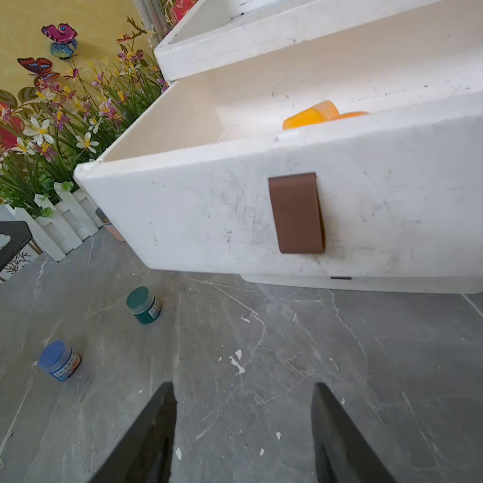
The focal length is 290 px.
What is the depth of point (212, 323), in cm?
33.7
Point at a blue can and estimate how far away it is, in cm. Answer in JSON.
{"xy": [61, 360], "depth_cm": 33.1}
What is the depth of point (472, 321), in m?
0.262
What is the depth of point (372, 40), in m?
0.210
